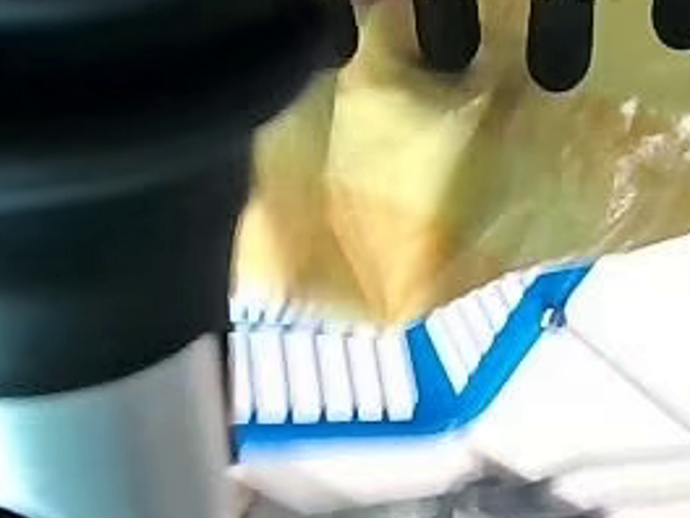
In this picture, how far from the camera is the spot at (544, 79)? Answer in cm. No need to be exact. 18 cm
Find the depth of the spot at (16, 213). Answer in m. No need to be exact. 0.09 m
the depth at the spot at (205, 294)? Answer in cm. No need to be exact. 12 cm
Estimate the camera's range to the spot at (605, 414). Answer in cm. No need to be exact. 86 cm
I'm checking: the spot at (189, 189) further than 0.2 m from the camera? No
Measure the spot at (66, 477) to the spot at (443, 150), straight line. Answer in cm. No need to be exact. 11 cm
